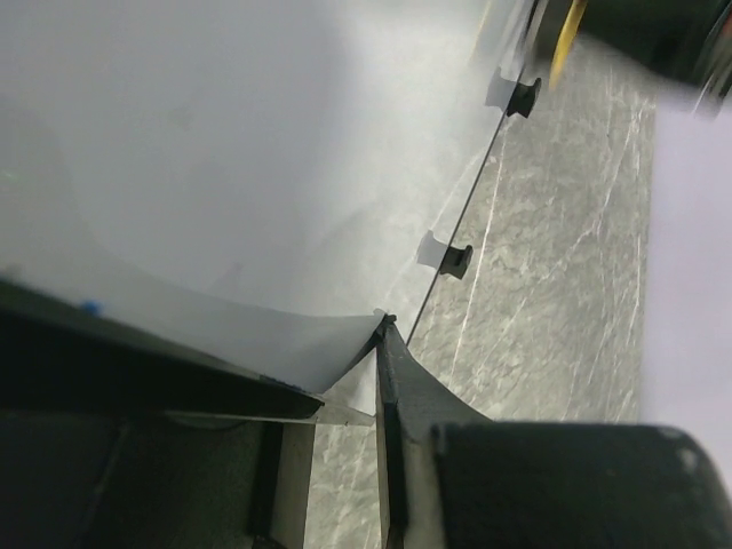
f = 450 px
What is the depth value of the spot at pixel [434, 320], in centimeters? 32.9
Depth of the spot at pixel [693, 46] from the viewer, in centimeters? 19.9
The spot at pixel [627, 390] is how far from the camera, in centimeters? 63.1
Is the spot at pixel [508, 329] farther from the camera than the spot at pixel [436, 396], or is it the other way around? spot at pixel [508, 329]
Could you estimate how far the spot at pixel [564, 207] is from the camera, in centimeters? 45.2
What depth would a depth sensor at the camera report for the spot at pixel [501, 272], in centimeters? 38.4
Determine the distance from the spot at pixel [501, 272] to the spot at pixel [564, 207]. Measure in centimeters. 12.8
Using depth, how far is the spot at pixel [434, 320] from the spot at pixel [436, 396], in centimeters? 24.7
